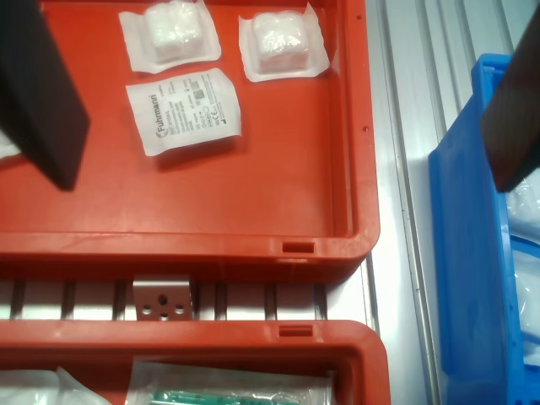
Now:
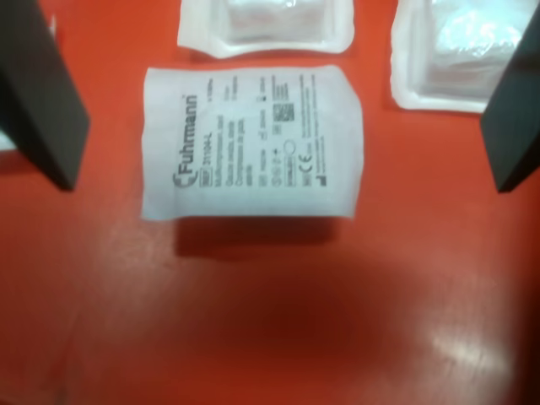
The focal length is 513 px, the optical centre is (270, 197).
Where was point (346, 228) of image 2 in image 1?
[238, 141]
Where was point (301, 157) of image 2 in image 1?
[212, 113]
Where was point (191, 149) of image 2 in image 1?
[161, 120]
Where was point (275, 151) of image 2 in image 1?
[200, 112]
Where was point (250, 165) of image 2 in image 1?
[190, 121]
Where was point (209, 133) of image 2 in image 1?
[167, 111]
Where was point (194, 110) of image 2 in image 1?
[156, 101]
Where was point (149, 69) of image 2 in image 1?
[126, 86]
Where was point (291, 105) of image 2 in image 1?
[201, 90]
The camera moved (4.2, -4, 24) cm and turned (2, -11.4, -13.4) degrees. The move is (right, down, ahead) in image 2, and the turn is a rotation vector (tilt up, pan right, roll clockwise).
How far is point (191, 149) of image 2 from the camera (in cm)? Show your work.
Same point in image 1: (161, 120)
Lens distortion: small
With the camera's turn undone = (161, 120) rotated by (-2, 11.4, 13.4) degrees = (282, 129)
Disparity in x = 282 − 191 = 91 px
Pixels from centre = 282 − 270 = 12 px
Depth = (focal length × move right − pixels from centre × move ahead) / disparity = (513 × 4.2 − 12 × 24) / 91 = (2154.6 − 288) / 91 = 1866.6 / 91 = 20.5 cm
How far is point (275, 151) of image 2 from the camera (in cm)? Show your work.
Same point in image 1: (200, 112)
Lens distortion: small
With the camera's turn undone = (200, 112) rotated by (-2, 11.4, 13.4) degrees = (321, 129)
Disparity in x = 321 − 275 = 46 px
Pixels from centre = 321 − 270 = 51 px
Depth = (focal length × move right − pixels from centre × move ahead) / disparity = (513 × 4.2 − 51 × 24) / 46 = (2154.6 − 1224) / 46 = 930.6 / 46 = 20.2 cm
